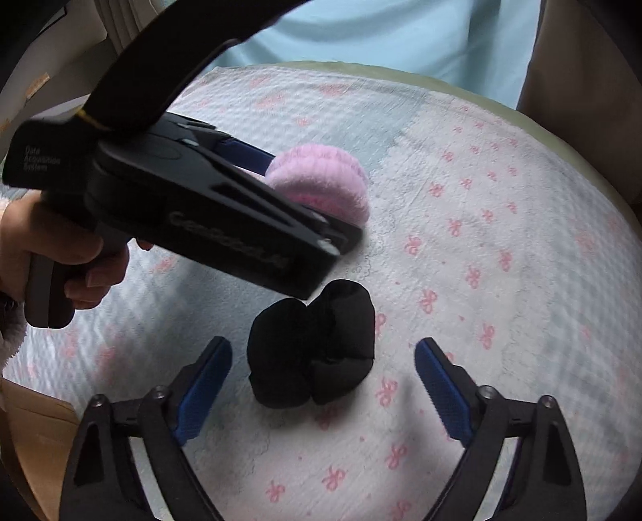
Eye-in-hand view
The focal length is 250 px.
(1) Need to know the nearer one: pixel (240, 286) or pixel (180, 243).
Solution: pixel (180, 243)
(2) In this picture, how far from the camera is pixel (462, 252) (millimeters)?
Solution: about 154 millimetres
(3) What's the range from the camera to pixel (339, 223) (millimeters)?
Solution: about 157 millimetres
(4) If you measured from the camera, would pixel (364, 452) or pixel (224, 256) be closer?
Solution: pixel (224, 256)
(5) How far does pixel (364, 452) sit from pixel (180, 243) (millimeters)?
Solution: about 135 millimetres
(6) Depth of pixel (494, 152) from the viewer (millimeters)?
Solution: about 196 millimetres
